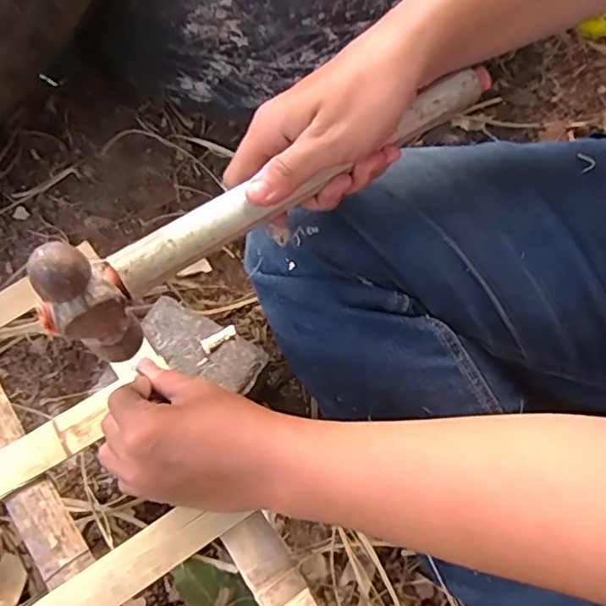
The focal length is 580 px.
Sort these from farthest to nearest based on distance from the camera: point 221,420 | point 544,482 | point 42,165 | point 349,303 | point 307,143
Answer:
1. point 42,165
2. point 349,303
3. point 221,420
4. point 307,143
5. point 544,482

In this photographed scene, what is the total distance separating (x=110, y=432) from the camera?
34.6 centimetres

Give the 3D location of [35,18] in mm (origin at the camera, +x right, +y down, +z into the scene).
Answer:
(-180, -192, 388)

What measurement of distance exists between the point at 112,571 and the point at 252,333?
0.729 feet

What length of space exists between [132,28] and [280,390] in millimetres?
330

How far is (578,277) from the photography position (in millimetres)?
383

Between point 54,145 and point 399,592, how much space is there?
0.525 m

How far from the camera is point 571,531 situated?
228mm

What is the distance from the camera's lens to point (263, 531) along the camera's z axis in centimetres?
36.4

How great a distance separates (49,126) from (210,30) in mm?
236

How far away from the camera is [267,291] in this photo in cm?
40.6

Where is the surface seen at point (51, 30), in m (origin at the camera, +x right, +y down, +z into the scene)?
(-0.178, -0.193, 0.407)

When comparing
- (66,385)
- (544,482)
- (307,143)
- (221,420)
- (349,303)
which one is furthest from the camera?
(66,385)

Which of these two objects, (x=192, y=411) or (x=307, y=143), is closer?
(x=307, y=143)

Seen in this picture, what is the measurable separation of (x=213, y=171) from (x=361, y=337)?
0.963 ft

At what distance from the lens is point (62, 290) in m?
0.266

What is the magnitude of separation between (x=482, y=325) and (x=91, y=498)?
0.311 m

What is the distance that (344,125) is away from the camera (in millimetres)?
300

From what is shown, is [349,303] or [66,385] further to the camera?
[66,385]

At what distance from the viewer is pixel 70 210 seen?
1.809ft

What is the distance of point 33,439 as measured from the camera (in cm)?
38.5

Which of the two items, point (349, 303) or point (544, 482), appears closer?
point (544, 482)

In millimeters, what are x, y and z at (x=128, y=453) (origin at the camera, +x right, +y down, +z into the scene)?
(-97, 84, 321)
